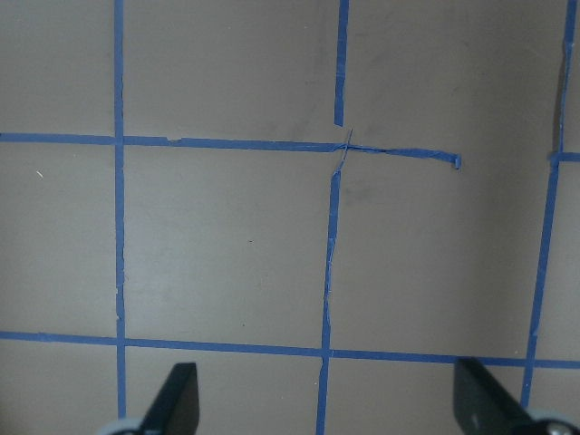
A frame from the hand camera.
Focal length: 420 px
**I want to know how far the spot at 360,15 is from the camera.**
Roughly 44.5 cm.

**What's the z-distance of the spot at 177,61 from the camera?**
Roughly 45.8 cm.

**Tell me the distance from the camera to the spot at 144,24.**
Roughly 45.4 cm.

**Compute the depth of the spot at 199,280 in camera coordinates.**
Roughly 49.2 cm.

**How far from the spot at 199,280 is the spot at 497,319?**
Roughly 34.8 cm.

